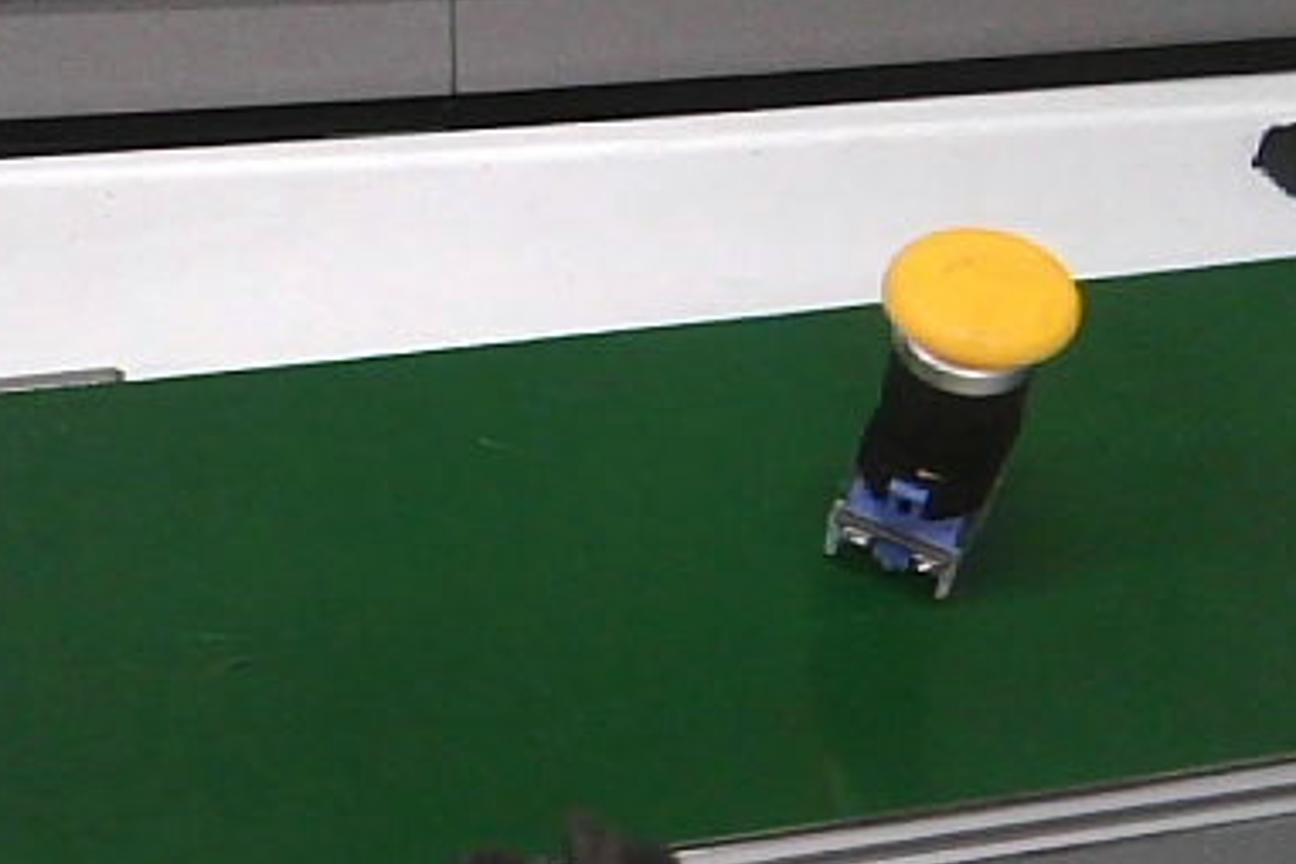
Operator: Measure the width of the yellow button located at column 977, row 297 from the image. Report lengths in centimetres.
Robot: 3.6 cm
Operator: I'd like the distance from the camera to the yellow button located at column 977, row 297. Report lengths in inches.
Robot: 12.4 in
